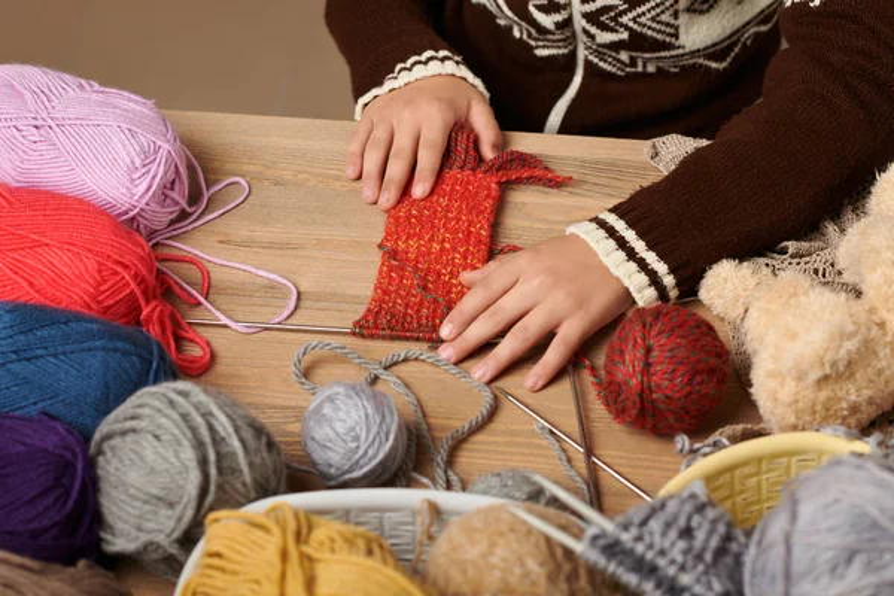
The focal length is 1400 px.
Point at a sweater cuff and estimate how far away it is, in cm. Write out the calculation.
Position in the image: (419, 73)
Opposite edges: (358, 100), (464, 64)
Span in pixels = √((464 - 358)² + (100 - 64)²) = 112 px
Actual span ≈ 9.5 cm
Distance = focal length · actual span / span in pixels = 1400 · 9.5 / 112 = 118.8 cm
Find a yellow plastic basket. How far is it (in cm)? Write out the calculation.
Position in the image: (760, 471)
Opposite edges: (659, 495), (864, 443)
Span in pixels = √((864 - 659)² + (495 - 443)²) = 211 px
Actual span ≈ 12.3 cm
Distance = focal length · actual span / span in pixels = 1400 · 12.3 / 211 = 81.6 cm
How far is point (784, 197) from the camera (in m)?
1.028
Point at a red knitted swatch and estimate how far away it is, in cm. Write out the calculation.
Position in the image: (441, 239)
Opposite edges: (376, 335), (505, 151)
Span in pixels = √((505 - 376)² + (335 - 151)²) = 225 px
Actual span ≈ 17.0 cm
Distance = focal length · actual span / span in pixels = 1400 · 17.0 / 225 = 105.8 cm
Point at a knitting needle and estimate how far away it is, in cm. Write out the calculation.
Position in the image: (294, 328)
Opposite edges: (186, 319), (499, 340)
Span in pixels = √((499 - 186)² + (340 - 319)²) = 314 px
Actual span ≈ 22.1 cm
Distance = focal length · actual span / span in pixels = 1400 · 22.1 / 314 = 98.5 cm
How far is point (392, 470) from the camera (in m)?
0.882
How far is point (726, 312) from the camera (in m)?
0.982
